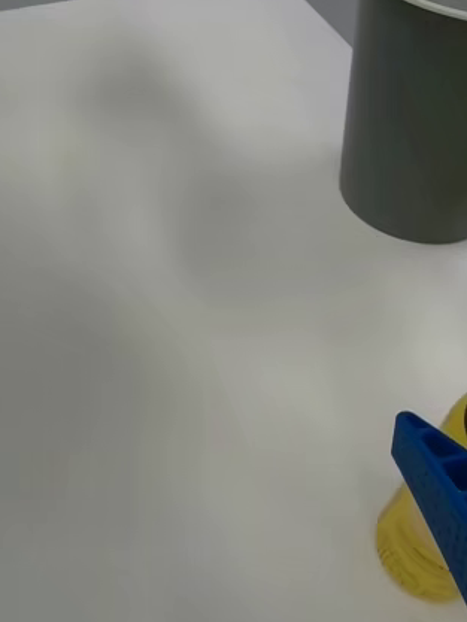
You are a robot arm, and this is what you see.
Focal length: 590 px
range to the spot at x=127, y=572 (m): 0.38
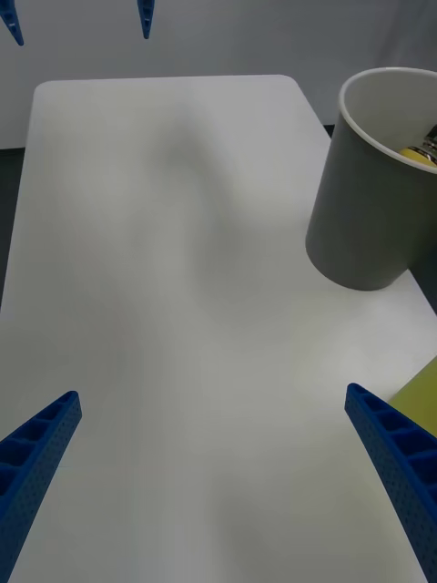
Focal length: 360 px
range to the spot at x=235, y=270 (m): 0.54
